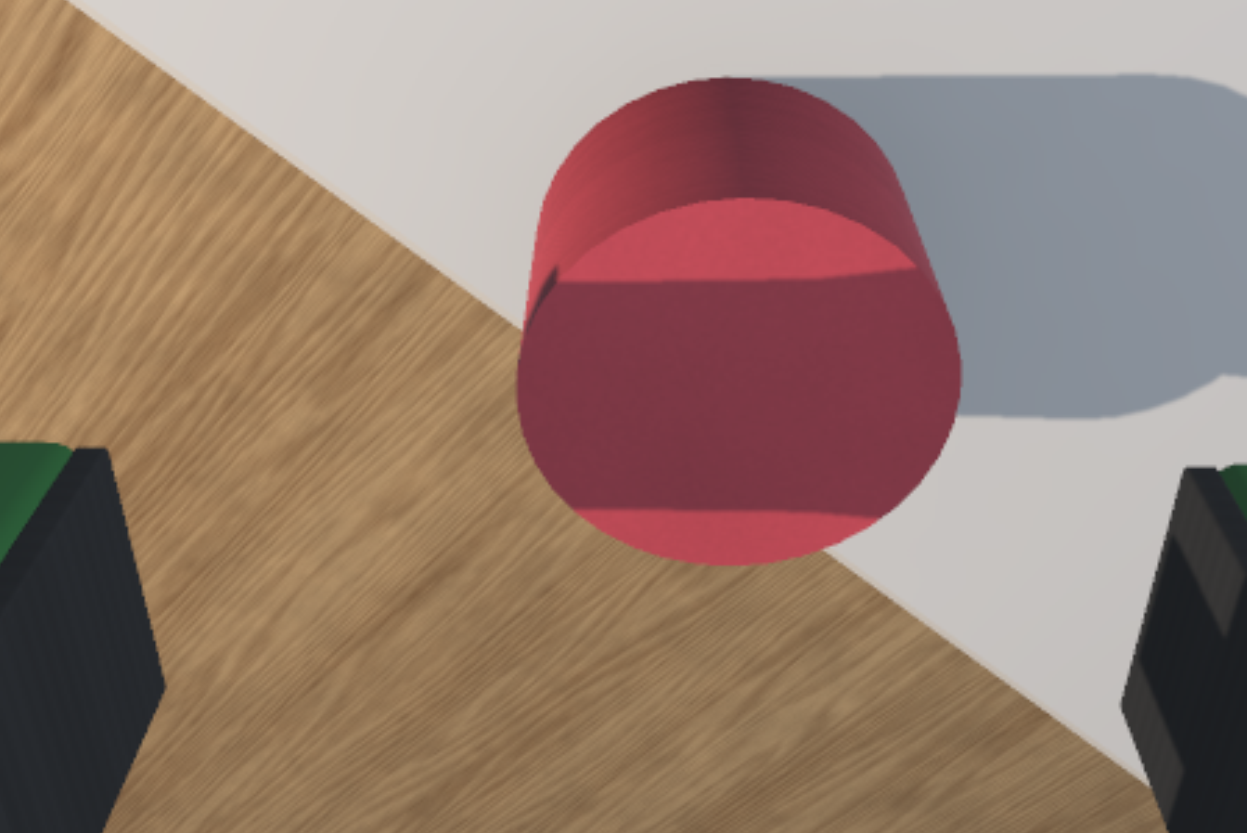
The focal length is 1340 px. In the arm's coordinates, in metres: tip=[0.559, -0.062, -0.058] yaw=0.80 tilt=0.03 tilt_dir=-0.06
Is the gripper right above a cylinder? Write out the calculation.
Cylinder: pixel (733, 327)
Where the gripper would land: (642, 399)
Gap right in the picture ≈ 0.008 m
Gap up in the picture ≈ 0.008 m
Picture right, in the arm's axes = (cos(yaw), sin(yaw)) = (cos(0.80), sin(0.80)) = (0.697, 0.717)
Picture up, in the arm's axes = (-sin(yaw), cos(yaw)) = (-0.717, 0.697)
Move = gap right × picture right + gap up × picture up = 0.008 × (0.697, 0.717) + 0.008 × (-0.717, 0.697) = (0.000, 0.011) m
New position = tip + move = (0.559, -0.062) + (0.000, 0.011) = (0.559, -0.051) m
Length of the move = √(0.000² + 0.011²) = 0.011 m
Lined up (within 0.02 m)? 0.011 < 0.02, so yes
